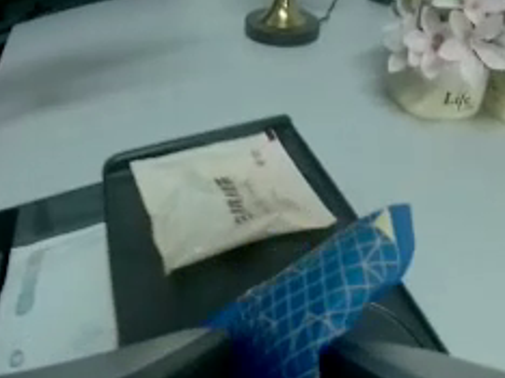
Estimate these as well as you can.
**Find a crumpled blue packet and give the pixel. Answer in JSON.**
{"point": [311, 342]}

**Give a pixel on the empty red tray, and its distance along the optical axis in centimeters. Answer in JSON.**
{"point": null, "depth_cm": null}

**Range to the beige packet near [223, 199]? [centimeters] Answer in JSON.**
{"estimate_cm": 18.0}

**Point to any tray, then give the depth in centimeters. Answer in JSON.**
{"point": [143, 288], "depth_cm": 15.1}

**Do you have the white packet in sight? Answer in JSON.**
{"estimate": true}

